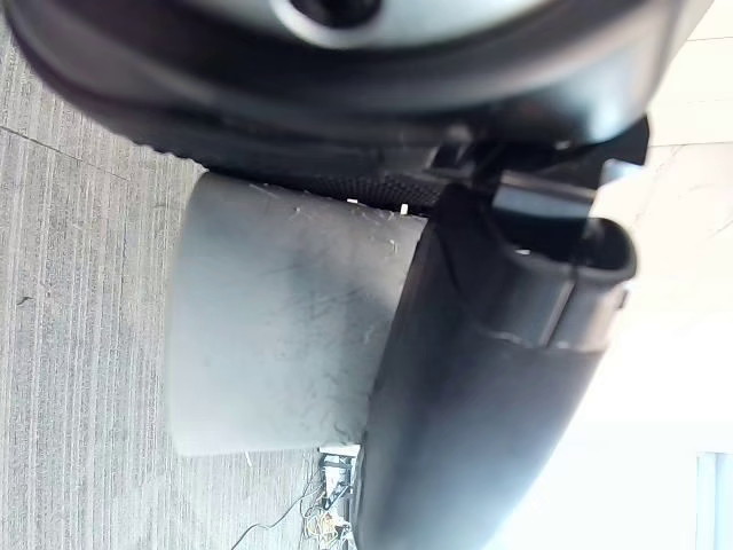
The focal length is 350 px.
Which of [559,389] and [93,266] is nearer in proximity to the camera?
[559,389]

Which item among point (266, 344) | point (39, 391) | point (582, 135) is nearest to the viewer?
point (582, 135)

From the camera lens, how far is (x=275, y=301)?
0.082 metres

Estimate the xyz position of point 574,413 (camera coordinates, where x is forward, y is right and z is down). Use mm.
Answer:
(65, 36, 23)

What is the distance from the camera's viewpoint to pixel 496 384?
6.0 centimetres

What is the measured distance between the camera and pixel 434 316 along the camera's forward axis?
64 mm

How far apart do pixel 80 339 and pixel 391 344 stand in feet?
2.956

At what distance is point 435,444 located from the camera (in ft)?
0.216

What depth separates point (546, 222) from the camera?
55mm

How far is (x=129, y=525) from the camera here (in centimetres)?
79.3

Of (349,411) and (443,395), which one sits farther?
(349,411)

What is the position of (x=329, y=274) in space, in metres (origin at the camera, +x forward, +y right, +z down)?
(0.085, -0.013, -0.003)

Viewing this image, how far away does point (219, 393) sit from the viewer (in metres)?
0.081

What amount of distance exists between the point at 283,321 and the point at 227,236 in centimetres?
2.3

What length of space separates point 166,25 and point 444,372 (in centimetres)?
6.5

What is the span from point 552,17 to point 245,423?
9.3 cm

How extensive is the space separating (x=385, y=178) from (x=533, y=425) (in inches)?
2.12

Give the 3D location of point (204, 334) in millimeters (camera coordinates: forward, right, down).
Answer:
(80, -40, 10)

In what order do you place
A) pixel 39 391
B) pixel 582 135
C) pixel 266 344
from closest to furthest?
pixel 582 135 → pixel 266 344 → pixel 39 391

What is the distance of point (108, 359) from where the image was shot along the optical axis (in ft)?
2.540

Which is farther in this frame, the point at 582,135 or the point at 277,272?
the point at 277,272

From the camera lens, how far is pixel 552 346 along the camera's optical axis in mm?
57

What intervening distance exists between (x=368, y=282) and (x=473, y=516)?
2.14 inches
